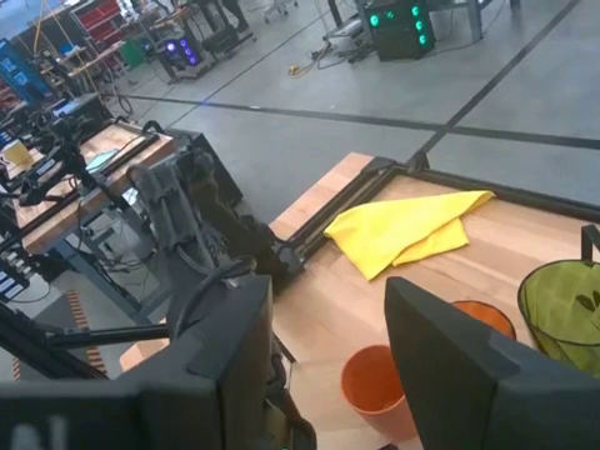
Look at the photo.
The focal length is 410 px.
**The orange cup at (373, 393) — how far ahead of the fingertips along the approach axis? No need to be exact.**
Estimated 28 centimetres.

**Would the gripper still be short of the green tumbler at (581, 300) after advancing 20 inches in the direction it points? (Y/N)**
N.

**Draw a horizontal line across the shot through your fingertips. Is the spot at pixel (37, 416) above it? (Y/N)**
N.

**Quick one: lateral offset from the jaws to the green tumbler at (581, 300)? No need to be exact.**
Probably 26 centimetres to the right.

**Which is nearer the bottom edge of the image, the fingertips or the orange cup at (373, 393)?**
The orange cup at (373, 393) is nearer the bottom of the image than the fingertips.

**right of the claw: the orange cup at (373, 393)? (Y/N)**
Y.

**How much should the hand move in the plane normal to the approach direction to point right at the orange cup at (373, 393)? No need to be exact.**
The gripper should go 7 centimetres to the right and 29 centimetres down.

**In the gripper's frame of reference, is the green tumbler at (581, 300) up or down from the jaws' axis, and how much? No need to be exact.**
You'd move 14 centimetres down.

